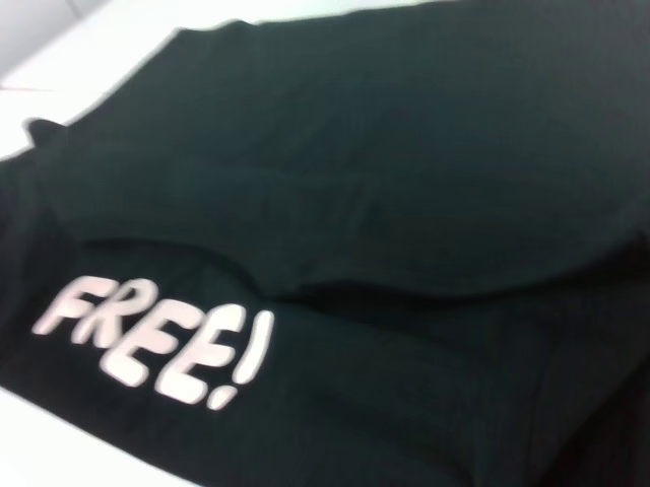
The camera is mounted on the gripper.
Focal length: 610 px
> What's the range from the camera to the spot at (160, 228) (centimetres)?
Roughly 38.5 cm.
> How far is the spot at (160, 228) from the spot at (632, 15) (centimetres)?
roughly 34.2 cm
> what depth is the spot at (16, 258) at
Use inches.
I'd estimate 16.0 in.
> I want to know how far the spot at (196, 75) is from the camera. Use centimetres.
It's roughly 55.3 cm from the lens.
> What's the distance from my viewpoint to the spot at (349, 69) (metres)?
Somewhere near 0.477 m.
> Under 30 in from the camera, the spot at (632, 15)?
Yep.
